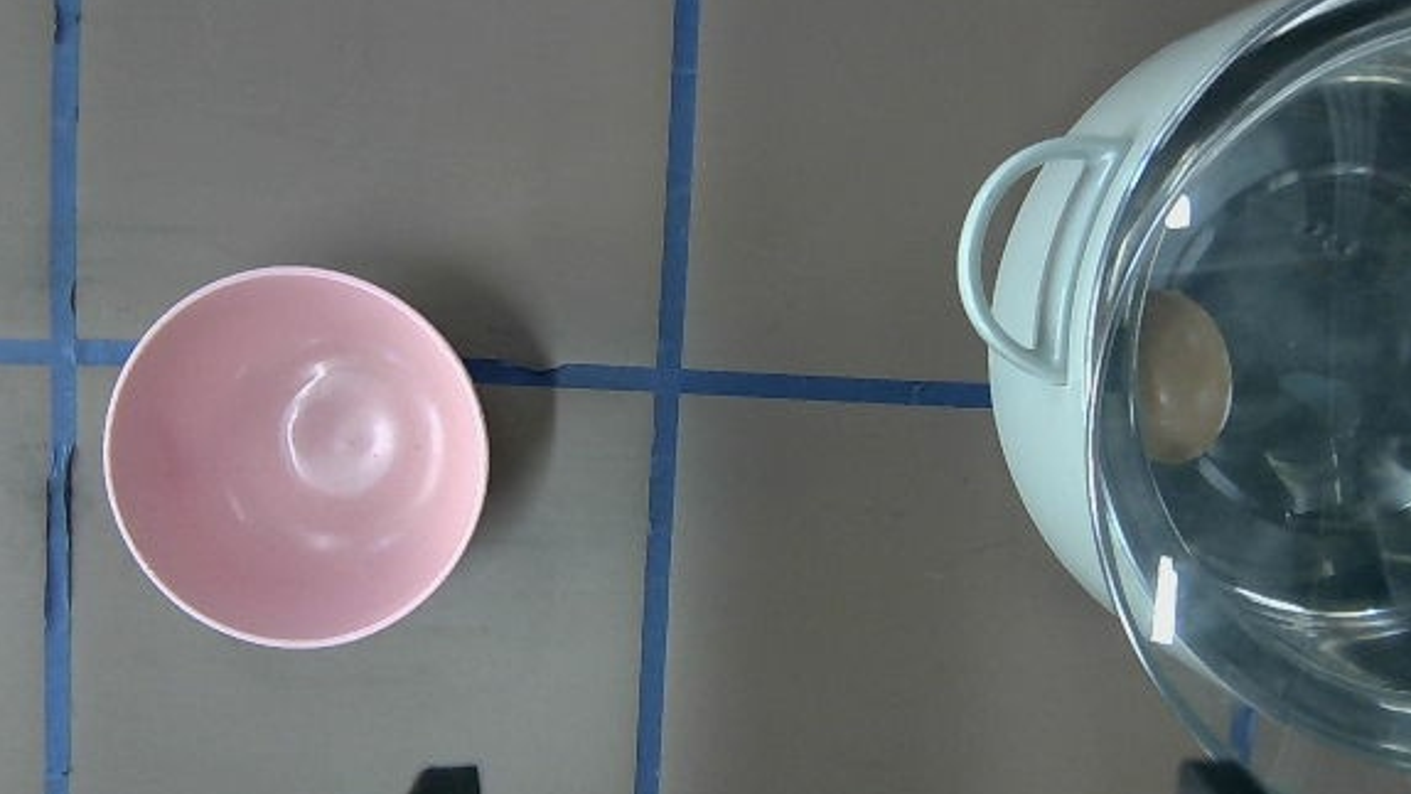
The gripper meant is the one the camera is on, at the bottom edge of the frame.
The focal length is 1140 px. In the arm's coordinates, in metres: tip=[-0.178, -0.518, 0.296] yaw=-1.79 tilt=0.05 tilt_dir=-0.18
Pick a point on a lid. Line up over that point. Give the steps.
Lid: at (1304, 377)
Going straight down, the gripper lands at: (767, 484)
Error right in the picture ≈ 0.196 m
Error up in the picture ≈ 0.043 m
Picture right, in the arm's axes = (cos(yaw), sin(yaw)) = (cos(-1.79), sin(-1.79)) = (-0.217, -0.976)
Picture up, in the arm's axes = (-sin(yaw), cos(yaw)) = (0.976, -0.217)
Move = error right · picture right + error up · picture up = 0.196 · (-0.217, -0.976) + 0.043 · (0.976, -0.217) = (-0.001, -0.201) m
New position = tip + move = (-0.178, -0.518) + (-0.001, -0.201) = (-0.179, -0.719) m
Length of the move = √((-0.001)² + (-0.201)²) = 0.201 m
Lined up before moving (within 0.02 m)? 0.201 ≥ 0.02, so no
